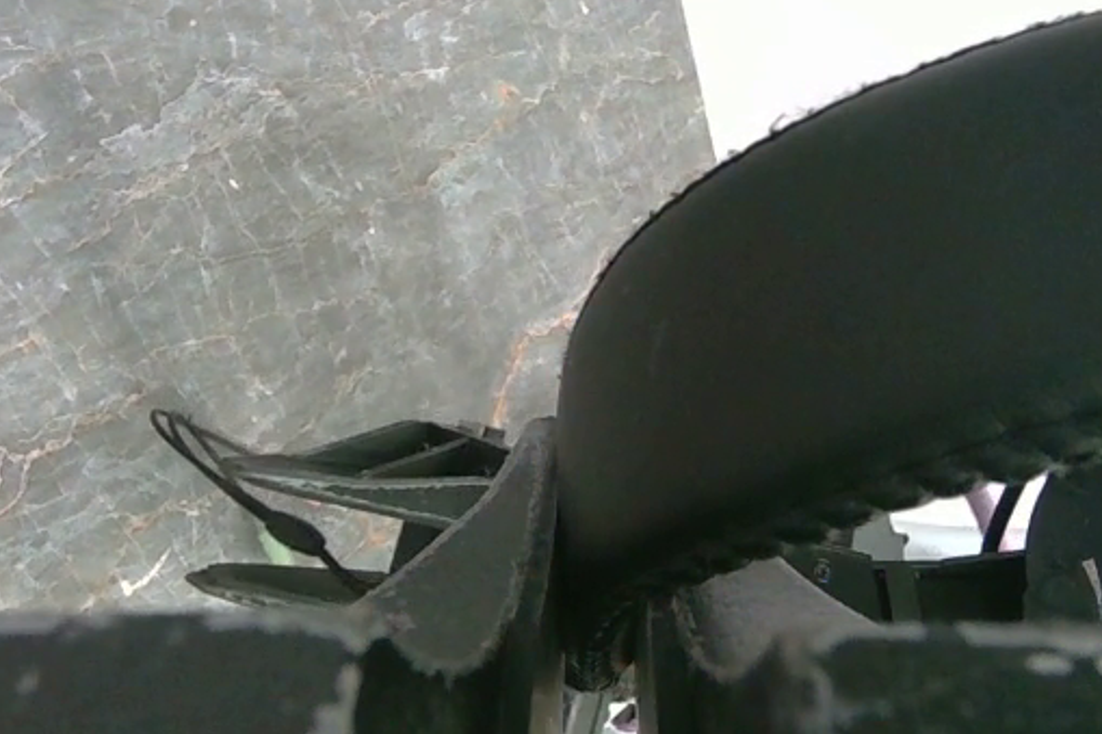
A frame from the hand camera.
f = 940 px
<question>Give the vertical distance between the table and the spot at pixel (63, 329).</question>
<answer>0 cm</answer>
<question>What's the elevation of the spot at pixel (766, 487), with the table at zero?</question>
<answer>35 cm</answer>
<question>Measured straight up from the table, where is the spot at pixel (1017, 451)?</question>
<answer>37 cm</answer>
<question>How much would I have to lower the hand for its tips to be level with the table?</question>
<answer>29 cm</answer>
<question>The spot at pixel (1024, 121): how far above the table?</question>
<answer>37 cm</answer>
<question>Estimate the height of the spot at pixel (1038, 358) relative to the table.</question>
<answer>37 cm</answer>
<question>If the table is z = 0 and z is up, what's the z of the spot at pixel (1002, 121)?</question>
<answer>37 cm</answer>
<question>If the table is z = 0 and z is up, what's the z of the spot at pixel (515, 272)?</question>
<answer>0 cm</answer>
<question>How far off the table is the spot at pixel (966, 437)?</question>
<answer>36 cm</answer>
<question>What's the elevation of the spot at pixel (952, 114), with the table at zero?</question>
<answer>36 cm</answer>
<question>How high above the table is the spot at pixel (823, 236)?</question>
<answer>35 cm</answer>
